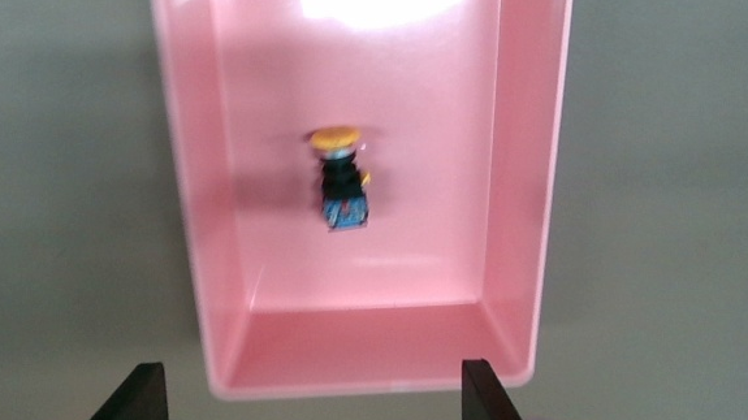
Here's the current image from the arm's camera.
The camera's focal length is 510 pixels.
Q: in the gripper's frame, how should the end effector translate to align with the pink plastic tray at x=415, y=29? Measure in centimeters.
Move the gripper 6.5 cm to the right and 15.4 cm up.
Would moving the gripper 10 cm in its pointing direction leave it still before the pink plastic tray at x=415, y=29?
Yep.
